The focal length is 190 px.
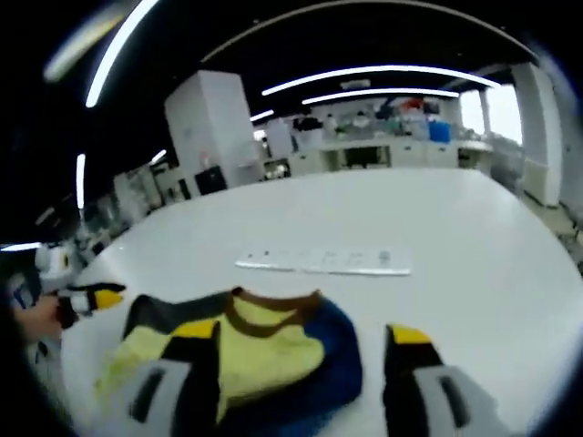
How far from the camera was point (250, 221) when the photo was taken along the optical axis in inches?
20.42

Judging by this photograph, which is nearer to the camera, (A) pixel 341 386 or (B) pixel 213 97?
(A) pixel 341 386

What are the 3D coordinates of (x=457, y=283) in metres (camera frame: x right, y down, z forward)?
(0.208, 0.062, 0.182)

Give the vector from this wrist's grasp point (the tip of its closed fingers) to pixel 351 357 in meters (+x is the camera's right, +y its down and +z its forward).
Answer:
(0.034, 0.050, 0.011)

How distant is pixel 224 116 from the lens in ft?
7.461

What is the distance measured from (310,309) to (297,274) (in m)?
0.087

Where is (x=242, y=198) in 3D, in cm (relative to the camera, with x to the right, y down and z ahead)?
(-24.3, -16.6, 78.8)

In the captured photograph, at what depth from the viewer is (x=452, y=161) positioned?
1462 mm

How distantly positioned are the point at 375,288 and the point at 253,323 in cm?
15.9

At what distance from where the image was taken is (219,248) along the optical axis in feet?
1.390

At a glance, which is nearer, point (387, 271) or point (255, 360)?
point (255, 360)

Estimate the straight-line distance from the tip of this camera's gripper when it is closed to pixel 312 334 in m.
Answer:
0.062

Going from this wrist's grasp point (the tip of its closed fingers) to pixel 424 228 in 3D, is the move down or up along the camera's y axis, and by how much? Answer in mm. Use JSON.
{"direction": "up", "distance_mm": 71}

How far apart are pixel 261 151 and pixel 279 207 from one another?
6.944 feet

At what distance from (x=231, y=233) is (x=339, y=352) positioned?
411 millimetres

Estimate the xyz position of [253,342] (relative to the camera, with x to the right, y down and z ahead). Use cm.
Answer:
(-5.1, 11.9, 18.7)

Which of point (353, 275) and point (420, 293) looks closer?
point (420, 293)

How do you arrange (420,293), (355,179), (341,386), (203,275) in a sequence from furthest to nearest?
(355,179)
(203,275)
(420,293)
(341,386)

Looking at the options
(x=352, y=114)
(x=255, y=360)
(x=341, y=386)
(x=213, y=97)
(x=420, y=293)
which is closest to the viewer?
(x=341, y=386)

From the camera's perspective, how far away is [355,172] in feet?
2.473

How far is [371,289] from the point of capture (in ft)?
0.739

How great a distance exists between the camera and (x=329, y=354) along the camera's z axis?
147 mm

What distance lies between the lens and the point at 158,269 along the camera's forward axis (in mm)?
407

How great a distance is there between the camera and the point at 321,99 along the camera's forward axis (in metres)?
5.070

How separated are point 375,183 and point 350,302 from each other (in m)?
0.481

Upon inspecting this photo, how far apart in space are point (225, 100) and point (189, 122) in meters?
0.649

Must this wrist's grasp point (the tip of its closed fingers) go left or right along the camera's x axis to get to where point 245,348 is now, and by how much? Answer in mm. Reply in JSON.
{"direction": "left", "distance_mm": 71}
